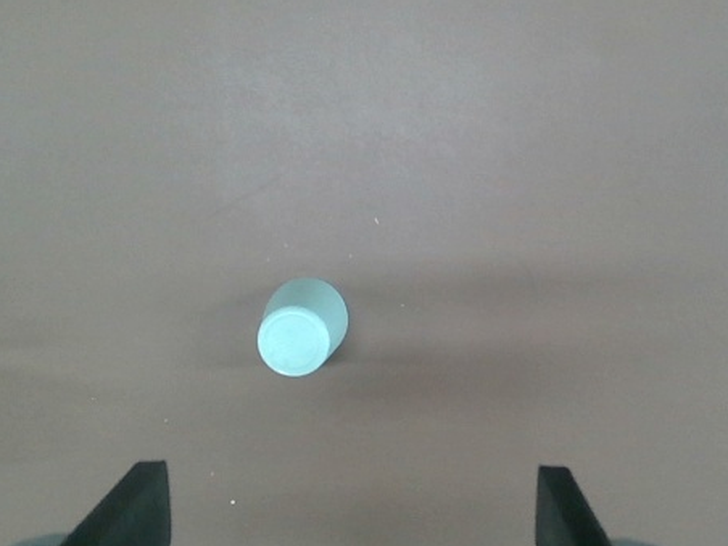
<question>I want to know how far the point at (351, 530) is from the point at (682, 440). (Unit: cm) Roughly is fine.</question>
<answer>33cm</answer>
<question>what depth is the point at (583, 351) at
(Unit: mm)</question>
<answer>568mm</answer>
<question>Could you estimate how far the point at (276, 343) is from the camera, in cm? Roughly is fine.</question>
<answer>49cm</answer>
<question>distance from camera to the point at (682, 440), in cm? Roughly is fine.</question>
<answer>58cm</answer>
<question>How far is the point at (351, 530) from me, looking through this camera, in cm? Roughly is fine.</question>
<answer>60cm</answer>
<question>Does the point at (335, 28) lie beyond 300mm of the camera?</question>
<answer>Yes</answer>
